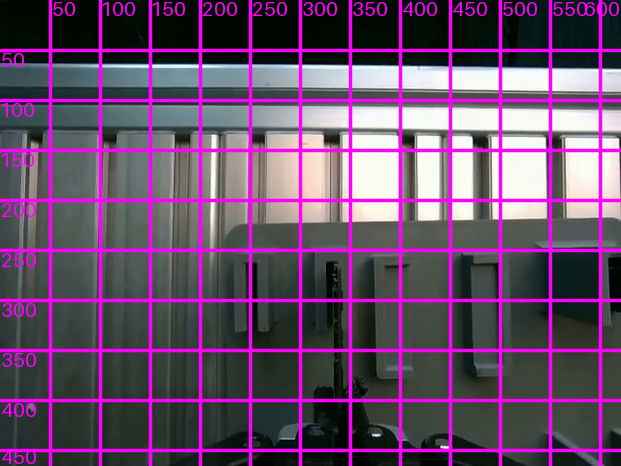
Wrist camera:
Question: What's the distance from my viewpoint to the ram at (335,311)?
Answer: about 15.9 cm

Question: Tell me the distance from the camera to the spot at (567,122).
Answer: about 20.3 cm

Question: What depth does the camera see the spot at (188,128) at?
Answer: about 20.1 cm

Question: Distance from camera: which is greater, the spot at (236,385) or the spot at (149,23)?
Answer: the spot at (149,23)

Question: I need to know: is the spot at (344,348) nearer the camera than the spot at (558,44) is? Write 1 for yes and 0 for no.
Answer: 1

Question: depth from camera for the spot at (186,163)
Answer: about 20.2 cm

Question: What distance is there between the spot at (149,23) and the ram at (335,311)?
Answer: about 112.4 cm

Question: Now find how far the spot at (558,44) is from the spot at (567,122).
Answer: about 109.8 cm

